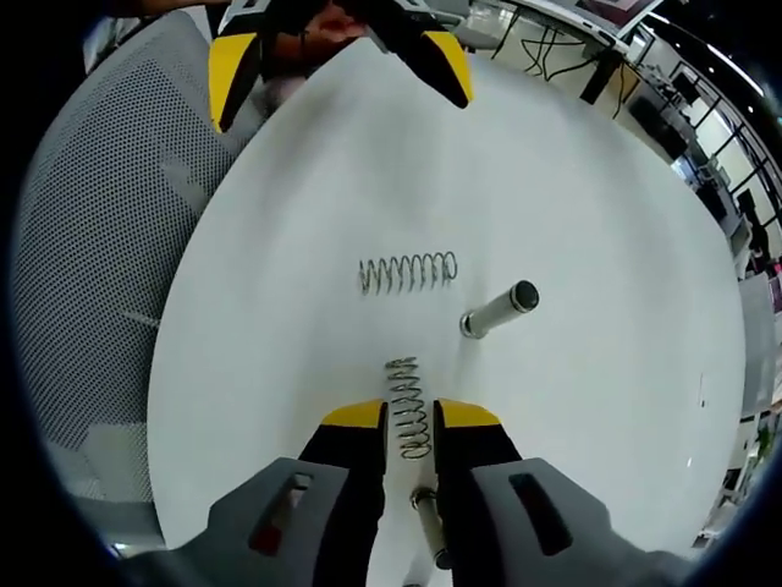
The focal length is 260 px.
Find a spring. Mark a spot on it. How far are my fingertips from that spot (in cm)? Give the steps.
Where the fingertips would meet: pixel (410, 408), depth: about 12.5 cm
Spring: pixel (430, 268), depth: about 14.6 cm
Forward = object depth - fingertip depth = 14.6 - 12.5 = 2.1 cm
Right of the fingertips: about 1.2 cm
Down from the fingertips: about -7.4 cm
Distance = sqrt(forward^2 + right^2 + down^2) = sqrt(2.1^2 + 1.2^2 + (-7.4)^2) = 7.8 cm
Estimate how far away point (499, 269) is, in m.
0.151
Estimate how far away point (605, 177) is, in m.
0.205
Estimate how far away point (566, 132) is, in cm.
22.3
